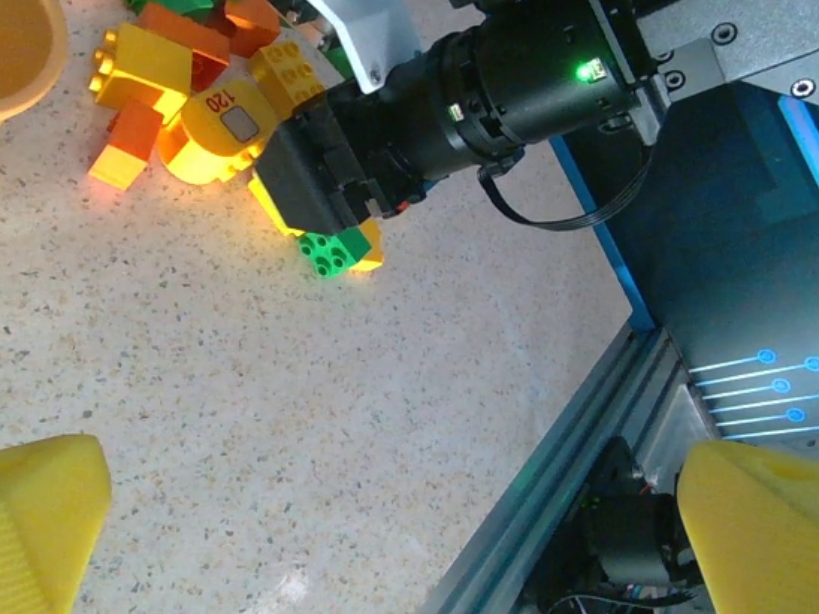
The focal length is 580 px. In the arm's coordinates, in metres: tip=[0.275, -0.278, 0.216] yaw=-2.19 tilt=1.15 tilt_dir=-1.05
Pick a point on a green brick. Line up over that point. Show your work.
Green brick: at (332, 251)
Going straight down, the gripper lands at: (42, 522)
Gap right in the image ≈ 0.113 m
Gap up in the image ≈ 0.154 m
Image right, in the arm's axes = (cos(yaw), sin(yaw)) = (cos(-2.19), sin(-2.19)) = (-0.580, -0.814)
Image up, in the arm's axes = (-sin(yaw), cos(yaw)) = (0.814, -0.580)
Move = gap right × image right + gap up × image up = 0.113 × (-0.580, -0.814) + 0.154 × (0.814, -0.580) = (0.060, -0.181) m
New position = tip + move = (0.275, -0.278) + (0.060, -0.181) = (0.335, -0.459) m
Length of the move = √(0.060² + (-0.181)²) = 0.191 m
Already lined up (within 0.02 m)? 0.191 ≥ 0.02, so no
